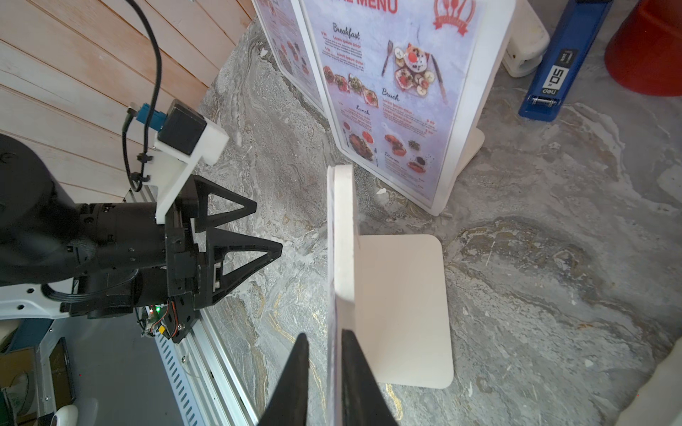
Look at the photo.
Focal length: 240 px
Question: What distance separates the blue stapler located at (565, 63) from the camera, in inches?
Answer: 8.9

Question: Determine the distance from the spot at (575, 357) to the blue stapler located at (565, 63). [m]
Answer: 0.252

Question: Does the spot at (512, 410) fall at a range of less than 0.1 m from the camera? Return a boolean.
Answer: false

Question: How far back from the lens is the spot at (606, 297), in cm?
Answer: 21.1

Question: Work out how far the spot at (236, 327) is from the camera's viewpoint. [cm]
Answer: 38.7

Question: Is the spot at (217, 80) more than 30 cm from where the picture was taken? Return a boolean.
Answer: true

